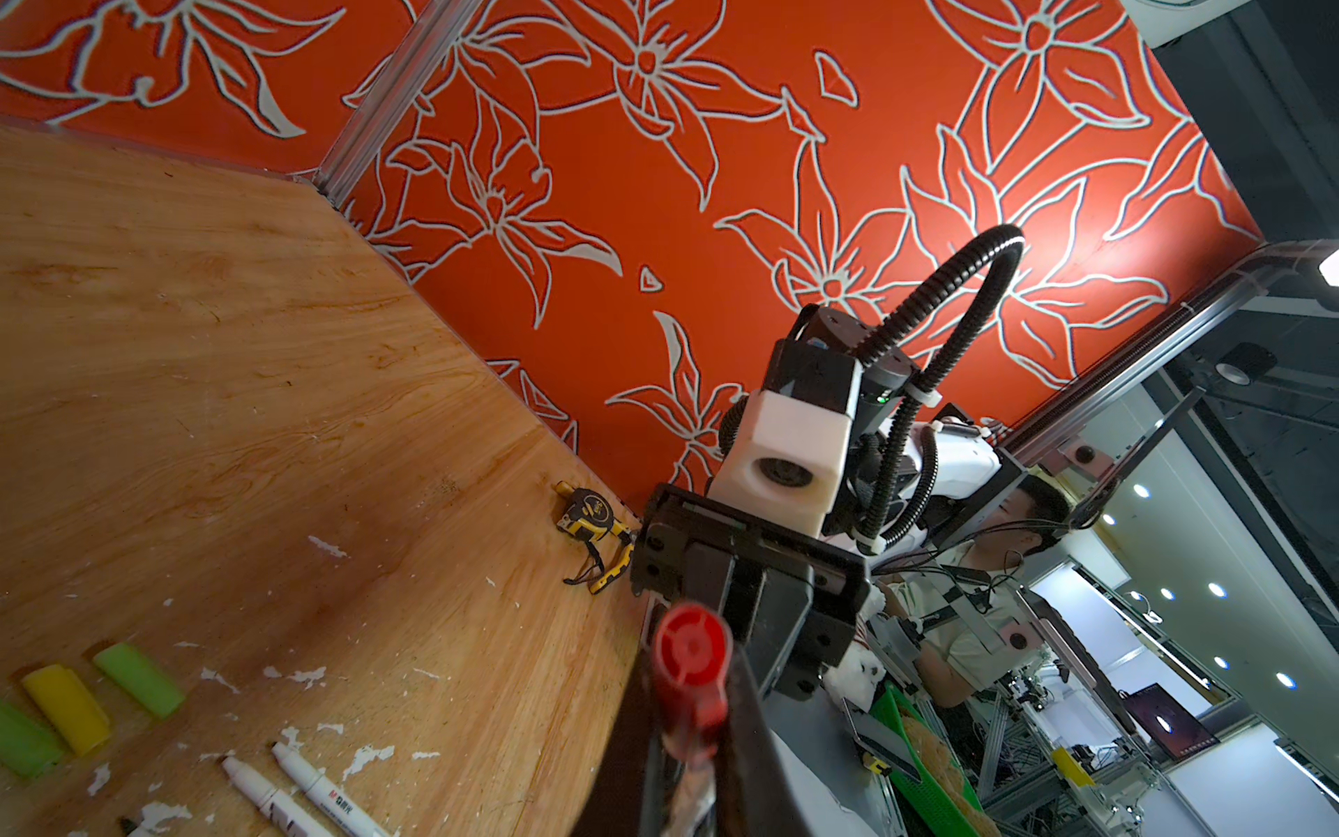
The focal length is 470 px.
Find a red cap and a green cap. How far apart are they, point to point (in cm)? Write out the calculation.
Red cap: at (690, 646), depth ~ 7.5 cm
Green cap: at (123, 660), depth ~ 23.6 cm
Gap in the image plane ~ 29.3 cm
Depth gap = 23.6 - 7.5 = 16.1 cm
Total distance = sqrt(gap in the image plane**2 + depth gap**2) = sqrt(29.3**2 + 16.1**2) = 33.4 cm
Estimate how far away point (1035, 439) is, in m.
0.726
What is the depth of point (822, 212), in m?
0.697
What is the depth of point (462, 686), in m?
0.364
